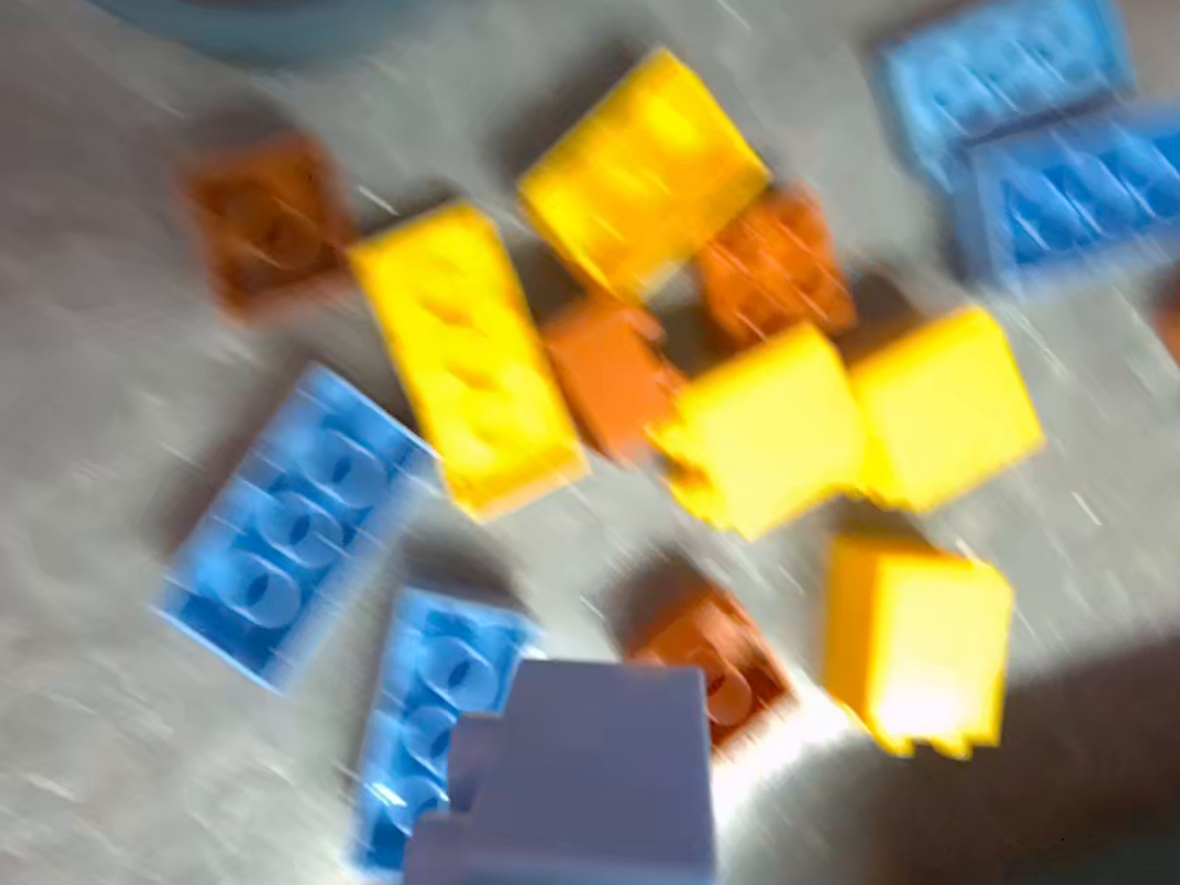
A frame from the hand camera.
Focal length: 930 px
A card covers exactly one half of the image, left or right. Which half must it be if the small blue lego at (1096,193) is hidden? right
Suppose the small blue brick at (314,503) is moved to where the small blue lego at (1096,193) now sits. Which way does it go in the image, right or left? right
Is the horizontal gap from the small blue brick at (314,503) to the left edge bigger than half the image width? no
